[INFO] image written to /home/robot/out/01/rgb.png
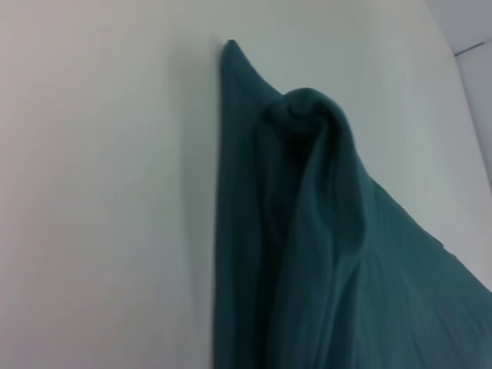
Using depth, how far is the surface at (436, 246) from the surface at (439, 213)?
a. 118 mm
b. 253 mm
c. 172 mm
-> a.
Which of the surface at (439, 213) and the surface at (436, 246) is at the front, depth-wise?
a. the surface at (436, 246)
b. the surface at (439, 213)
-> a.
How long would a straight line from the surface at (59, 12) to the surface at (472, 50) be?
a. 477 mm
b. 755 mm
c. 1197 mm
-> c.
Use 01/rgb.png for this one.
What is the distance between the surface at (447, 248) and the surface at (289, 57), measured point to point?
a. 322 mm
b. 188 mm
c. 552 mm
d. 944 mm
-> a.
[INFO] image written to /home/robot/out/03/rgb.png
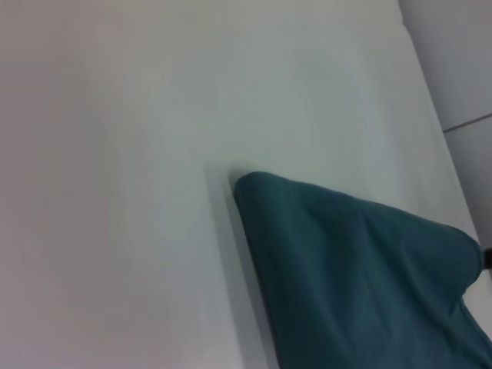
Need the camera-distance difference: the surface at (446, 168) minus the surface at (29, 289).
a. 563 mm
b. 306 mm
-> a.
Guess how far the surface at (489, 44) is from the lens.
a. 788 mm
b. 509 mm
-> a.
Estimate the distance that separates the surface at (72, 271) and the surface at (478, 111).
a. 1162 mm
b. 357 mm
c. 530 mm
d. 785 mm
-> d.
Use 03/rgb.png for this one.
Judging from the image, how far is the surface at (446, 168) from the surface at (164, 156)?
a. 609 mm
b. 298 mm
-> a.
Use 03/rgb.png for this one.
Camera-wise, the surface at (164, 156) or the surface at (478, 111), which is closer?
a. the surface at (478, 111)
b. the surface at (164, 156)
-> b.
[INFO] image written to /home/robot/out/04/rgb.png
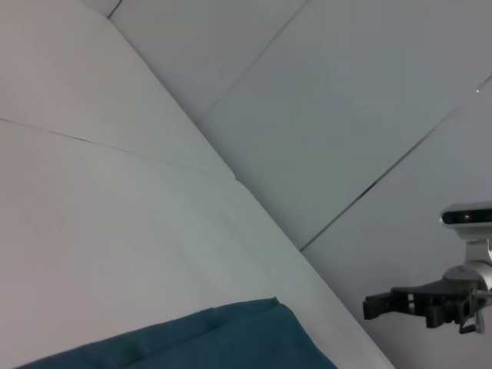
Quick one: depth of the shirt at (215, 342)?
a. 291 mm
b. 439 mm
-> b.
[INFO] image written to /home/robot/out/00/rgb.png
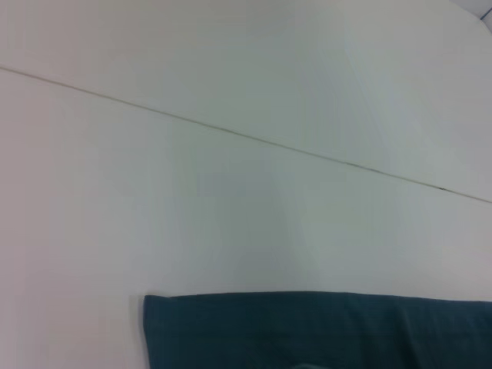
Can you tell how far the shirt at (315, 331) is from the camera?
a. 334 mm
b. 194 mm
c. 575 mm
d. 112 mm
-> a.
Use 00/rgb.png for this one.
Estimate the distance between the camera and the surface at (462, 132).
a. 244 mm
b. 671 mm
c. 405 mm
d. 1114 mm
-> b.
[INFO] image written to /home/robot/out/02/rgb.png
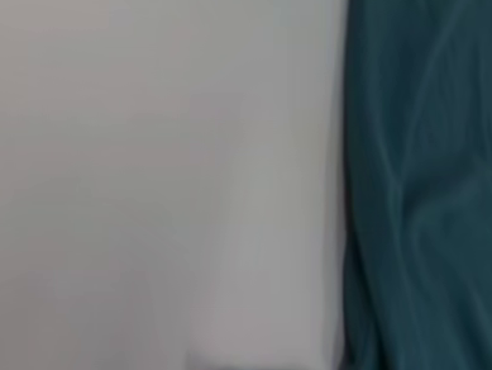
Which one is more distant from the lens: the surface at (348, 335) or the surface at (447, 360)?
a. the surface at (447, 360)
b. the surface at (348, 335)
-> a.
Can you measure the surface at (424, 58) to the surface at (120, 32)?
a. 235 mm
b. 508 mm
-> a.
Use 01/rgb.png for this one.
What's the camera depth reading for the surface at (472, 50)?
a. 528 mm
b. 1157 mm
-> b.
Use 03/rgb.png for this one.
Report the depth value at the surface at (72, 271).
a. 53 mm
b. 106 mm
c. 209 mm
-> c.
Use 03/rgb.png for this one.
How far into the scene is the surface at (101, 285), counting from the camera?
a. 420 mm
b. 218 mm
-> b.
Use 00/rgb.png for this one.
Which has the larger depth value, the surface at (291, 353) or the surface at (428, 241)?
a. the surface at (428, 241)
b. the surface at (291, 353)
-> a.
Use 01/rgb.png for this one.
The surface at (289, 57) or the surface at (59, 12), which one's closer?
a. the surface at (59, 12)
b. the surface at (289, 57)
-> a.
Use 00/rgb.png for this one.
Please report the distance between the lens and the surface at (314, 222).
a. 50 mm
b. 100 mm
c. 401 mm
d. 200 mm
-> c.
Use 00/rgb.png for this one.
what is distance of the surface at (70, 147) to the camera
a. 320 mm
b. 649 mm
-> a.
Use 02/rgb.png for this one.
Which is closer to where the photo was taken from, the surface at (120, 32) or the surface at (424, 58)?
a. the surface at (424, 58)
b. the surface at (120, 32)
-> b.
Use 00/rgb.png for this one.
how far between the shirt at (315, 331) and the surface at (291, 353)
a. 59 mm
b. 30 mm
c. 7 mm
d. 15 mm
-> b.
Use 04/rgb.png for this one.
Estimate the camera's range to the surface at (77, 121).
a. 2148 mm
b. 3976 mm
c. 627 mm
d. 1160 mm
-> c.
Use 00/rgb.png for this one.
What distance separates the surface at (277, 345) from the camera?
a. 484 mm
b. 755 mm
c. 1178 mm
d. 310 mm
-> d.
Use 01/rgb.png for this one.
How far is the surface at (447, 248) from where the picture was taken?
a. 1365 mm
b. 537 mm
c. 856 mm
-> b.
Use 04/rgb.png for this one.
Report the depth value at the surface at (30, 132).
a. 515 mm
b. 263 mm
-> a.
